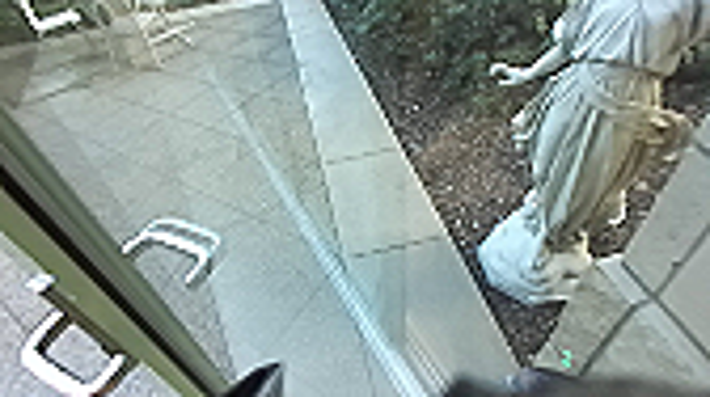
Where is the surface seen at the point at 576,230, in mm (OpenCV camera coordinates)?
(711, 101, 1219)

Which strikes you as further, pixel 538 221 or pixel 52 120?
pixel 538 221

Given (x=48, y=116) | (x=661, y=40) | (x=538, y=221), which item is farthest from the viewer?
(x=538, y=221)

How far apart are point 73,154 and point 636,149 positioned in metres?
1.181

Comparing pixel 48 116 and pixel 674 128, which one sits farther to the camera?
pixel 674 128

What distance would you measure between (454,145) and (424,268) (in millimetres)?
964

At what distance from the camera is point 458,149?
2.289 m

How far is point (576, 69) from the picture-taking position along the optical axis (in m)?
0.981

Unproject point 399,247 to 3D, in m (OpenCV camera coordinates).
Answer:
(0.203, 0.218, 1.715)

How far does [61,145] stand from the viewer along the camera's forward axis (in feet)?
1.095

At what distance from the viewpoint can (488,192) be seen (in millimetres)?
2048

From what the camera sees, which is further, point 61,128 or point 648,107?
point 648,107

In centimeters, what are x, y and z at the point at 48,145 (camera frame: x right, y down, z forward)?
(-25.6, -4.5, 31.9)

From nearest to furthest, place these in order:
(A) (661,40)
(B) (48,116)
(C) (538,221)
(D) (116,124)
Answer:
(B) (48,116) → (D) (116,124) → (A) (661,40) → (C) (538,221)

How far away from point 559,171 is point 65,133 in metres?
1.155

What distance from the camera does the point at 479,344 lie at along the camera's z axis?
4.645 feet

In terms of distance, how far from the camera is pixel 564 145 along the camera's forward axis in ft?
3.500

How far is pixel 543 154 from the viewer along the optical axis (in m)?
1.131

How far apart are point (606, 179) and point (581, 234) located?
1.090 feet

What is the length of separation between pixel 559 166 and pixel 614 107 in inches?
8.33

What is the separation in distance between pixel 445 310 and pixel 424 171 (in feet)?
2.989

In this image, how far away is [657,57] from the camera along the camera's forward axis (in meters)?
0.889

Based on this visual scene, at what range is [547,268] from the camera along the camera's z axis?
4.613 ft
